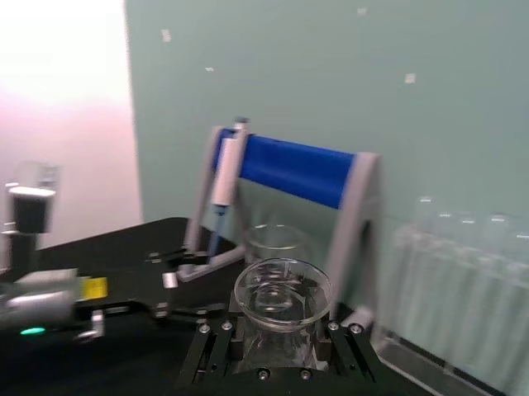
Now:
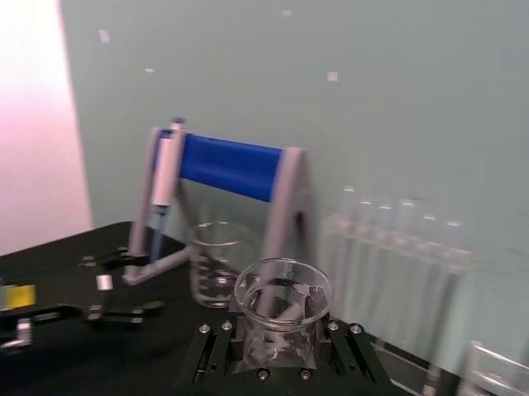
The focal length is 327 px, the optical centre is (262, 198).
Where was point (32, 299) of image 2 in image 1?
[104, 292]
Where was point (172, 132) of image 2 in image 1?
[235, 132]
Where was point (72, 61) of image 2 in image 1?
[133, 60]
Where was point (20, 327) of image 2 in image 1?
[94, 318]
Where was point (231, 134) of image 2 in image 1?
[291, 135]
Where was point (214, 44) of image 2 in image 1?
[279, 43]
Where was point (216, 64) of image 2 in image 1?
[280, 64]
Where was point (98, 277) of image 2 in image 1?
[164, 275]
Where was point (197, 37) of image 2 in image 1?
[262, 37]
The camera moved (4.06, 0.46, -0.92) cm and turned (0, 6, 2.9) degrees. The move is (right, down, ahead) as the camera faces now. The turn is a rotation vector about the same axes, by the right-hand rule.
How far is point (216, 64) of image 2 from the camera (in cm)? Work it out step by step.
Same point in image 1: (280, 64)
Lens distortion: small
With the camera's turn undone = (280, 64) rotated by (0, -6, -2.9) degrees = (239, 64)
Disparity in x = 239 - 216 = 23 px
Pixels from centre = 239 - 262 = -23 px
Depth = (focal length × move right - pixels from centre × move ahead) / disparity = (327 × 4.06 - (-23) × (-0.92)) / 23 = (1327.62 - 21.16) / 23 = 1306.46 / 23 = 56.8 cm
